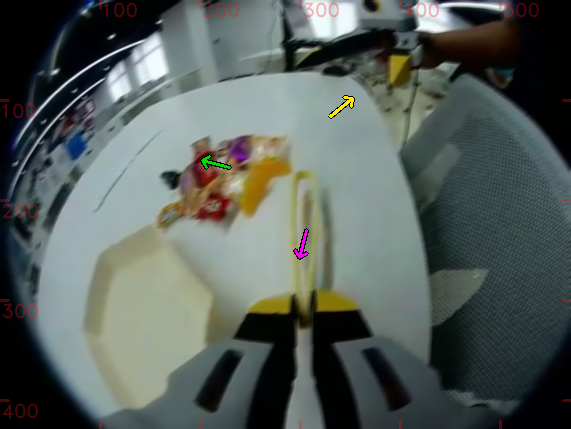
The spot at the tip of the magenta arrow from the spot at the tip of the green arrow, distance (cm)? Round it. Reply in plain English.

~20 centimeters

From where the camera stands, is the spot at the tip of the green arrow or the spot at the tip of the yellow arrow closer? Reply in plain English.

The spot at the tip of the green arrow, I think.

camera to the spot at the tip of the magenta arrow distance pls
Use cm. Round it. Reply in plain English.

It's about 16 centimeters away.

